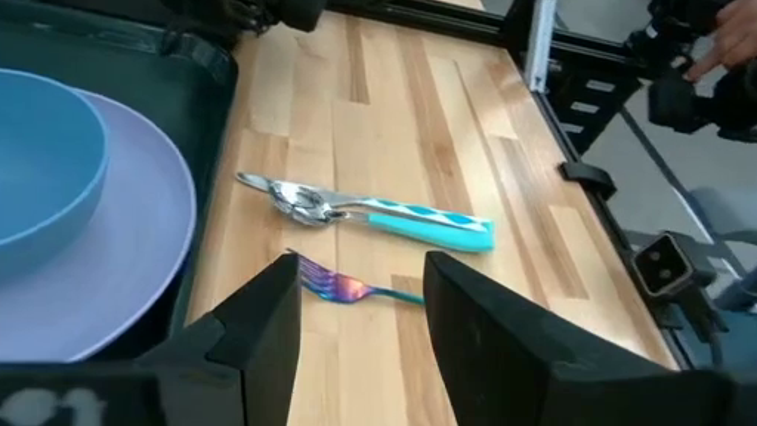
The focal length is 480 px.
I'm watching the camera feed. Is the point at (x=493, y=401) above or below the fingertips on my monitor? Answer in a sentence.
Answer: In the photo, the point at (x=493, y=401) is below the fingertips.
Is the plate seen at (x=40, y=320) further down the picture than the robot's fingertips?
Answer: Yes.
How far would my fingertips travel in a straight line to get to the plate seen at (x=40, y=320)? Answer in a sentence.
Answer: From the end effector fingertips to the plate it is 252 millimeters.
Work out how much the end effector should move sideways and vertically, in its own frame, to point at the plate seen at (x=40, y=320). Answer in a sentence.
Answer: To center the plate seen at (x=40, y=320) on the tool axis, the gripper moves 178 millimeters to the left and 111 millimeters down.
